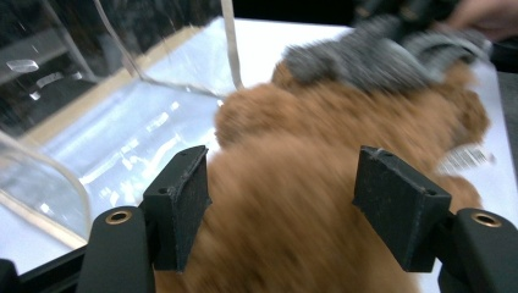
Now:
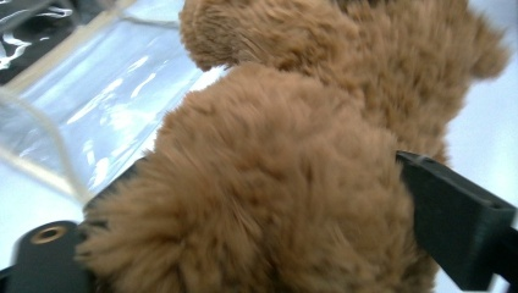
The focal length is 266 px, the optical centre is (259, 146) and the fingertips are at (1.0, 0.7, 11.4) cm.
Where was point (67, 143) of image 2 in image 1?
[90, 195]
